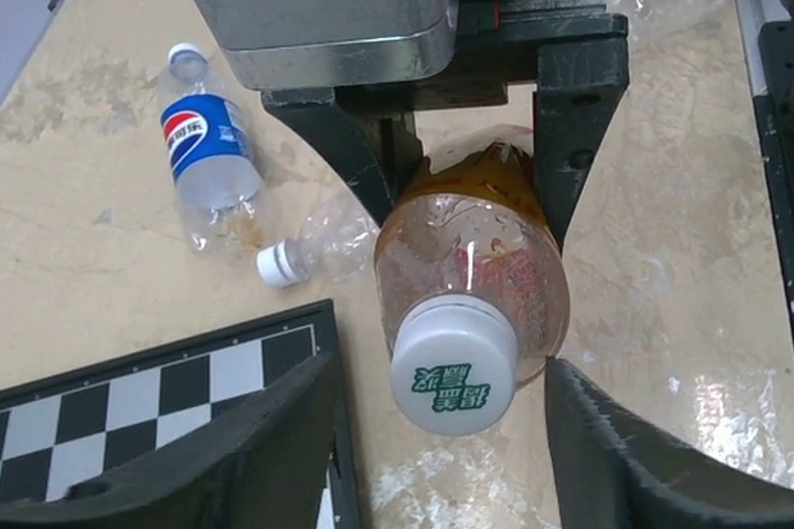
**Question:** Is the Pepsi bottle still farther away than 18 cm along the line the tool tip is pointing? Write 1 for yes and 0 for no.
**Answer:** 1

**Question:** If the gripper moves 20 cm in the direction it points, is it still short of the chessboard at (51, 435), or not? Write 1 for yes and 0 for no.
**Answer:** 0

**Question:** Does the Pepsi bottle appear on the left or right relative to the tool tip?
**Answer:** Left

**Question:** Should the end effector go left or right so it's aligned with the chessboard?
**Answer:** Left

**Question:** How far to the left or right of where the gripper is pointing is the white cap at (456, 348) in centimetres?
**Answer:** 0.5 cm to the right

